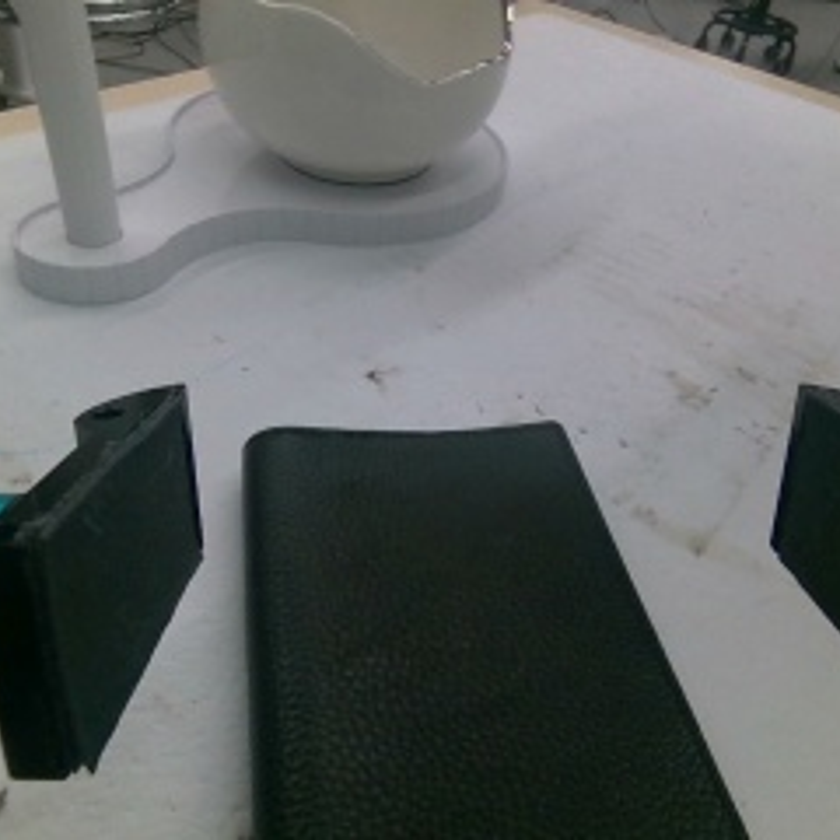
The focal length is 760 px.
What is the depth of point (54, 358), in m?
0.26
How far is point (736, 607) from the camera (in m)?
0.21
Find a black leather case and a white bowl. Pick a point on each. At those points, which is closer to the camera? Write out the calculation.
Black leather case: at (467, 708), depth ≈ 16.1 cm
White bowl: at (355, 78), depth ≈ 29.4 cm
Depths: 16.1 < 29.4
Closer to the camera: black leather case
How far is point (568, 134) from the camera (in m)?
0.47
